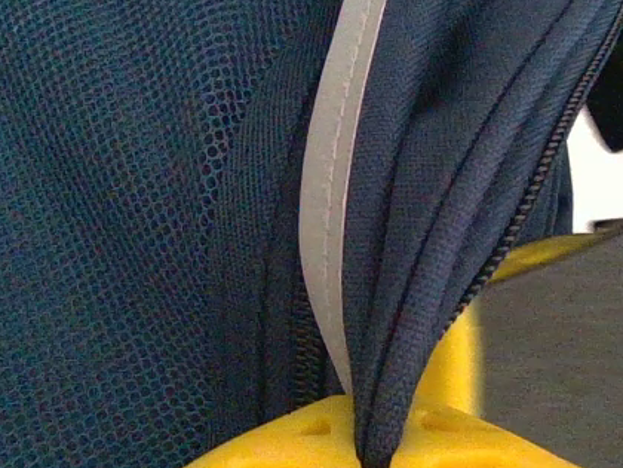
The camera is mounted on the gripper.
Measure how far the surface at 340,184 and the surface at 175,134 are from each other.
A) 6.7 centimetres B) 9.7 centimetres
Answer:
A)
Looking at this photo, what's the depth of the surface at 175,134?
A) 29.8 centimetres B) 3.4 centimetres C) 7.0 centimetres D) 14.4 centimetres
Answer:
D)
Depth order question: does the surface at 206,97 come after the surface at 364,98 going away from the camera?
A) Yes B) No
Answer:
A)
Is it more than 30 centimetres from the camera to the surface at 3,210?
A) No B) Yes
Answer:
A)
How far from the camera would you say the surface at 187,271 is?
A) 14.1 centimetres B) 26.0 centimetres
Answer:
A)
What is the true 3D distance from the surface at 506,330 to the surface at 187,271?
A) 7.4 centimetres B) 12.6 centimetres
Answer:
A)
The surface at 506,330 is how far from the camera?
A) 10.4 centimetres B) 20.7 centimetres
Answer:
A)
